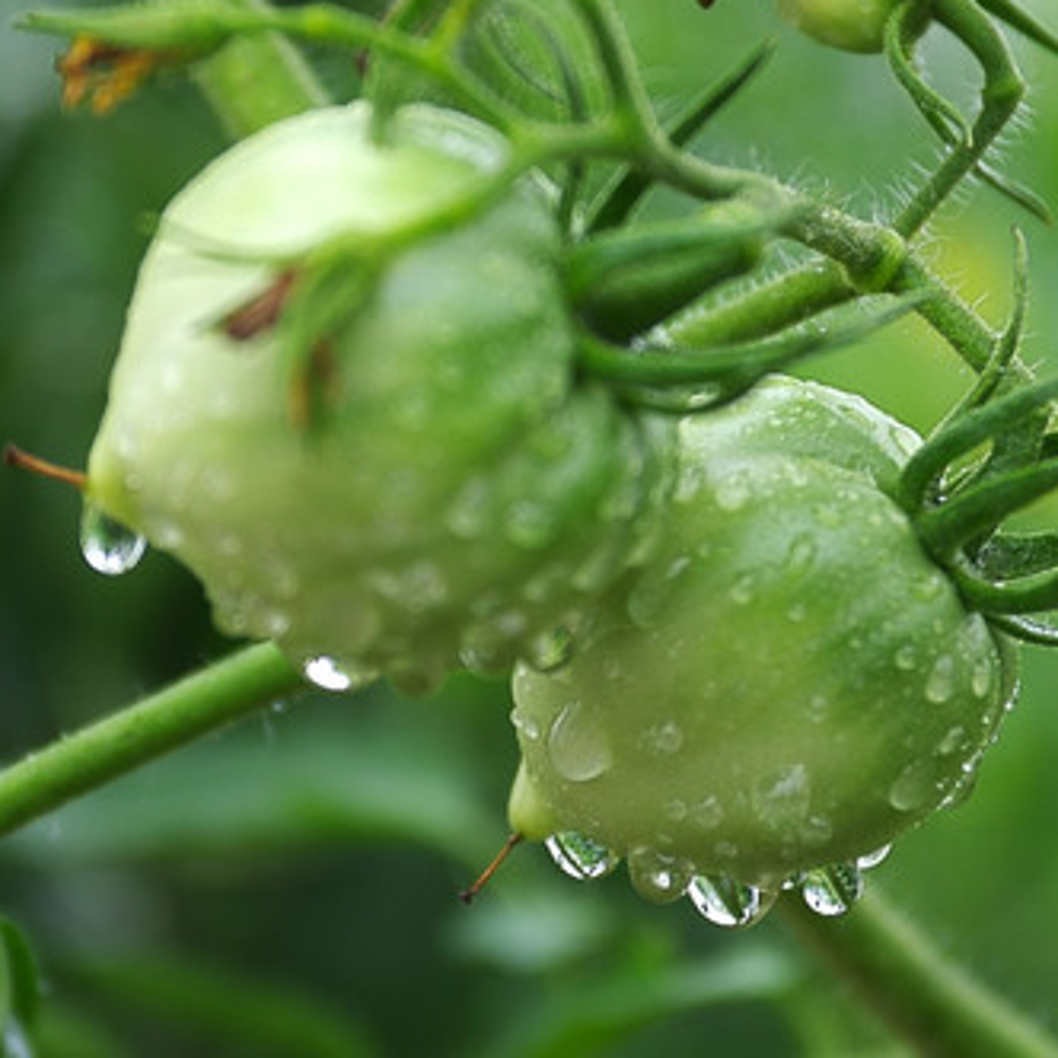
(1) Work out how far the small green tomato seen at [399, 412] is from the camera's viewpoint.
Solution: The small green tomato seen at [399, 412] appears at a camera distance of 234 mm.
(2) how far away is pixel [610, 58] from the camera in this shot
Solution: The distance between the lens and pixel [610, 58] is 240 mm.
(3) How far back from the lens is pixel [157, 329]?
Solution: The depth of pixel [157, 329] is 239 mm.
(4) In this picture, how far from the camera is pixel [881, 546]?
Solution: Pixel [881, 546] lies at roughly 267 mm from the camera.
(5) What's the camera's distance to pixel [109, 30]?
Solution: Pixel [109, 30] has a depth from the camera of 239 mm.
